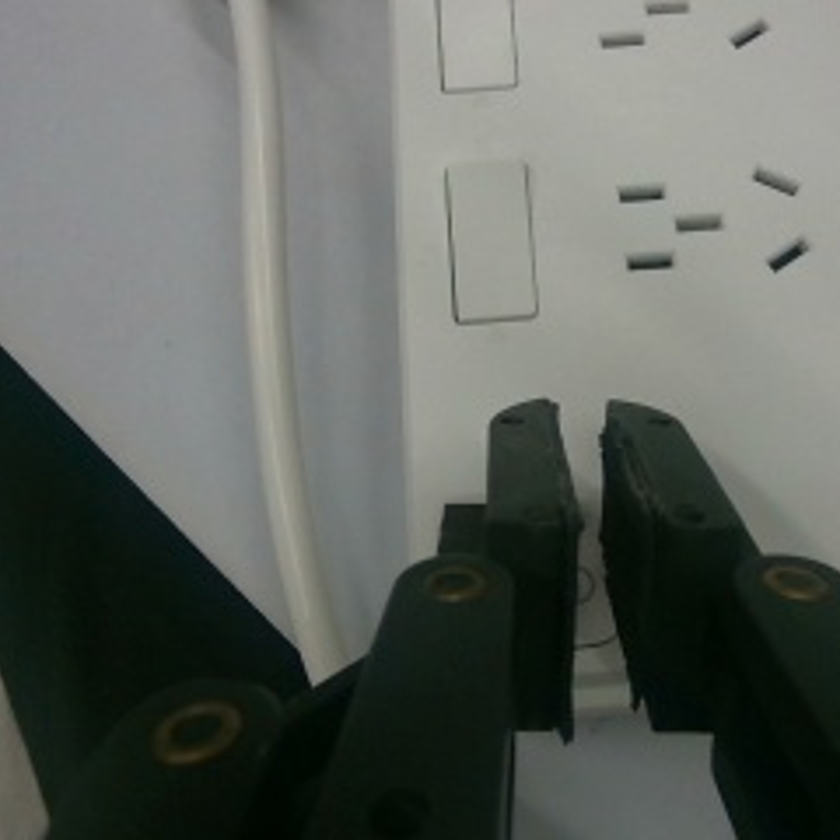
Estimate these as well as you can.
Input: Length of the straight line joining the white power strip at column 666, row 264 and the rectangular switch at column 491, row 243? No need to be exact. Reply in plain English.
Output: The actual distance between the white power strip and the rectangular switch is close to 3 centimetres.
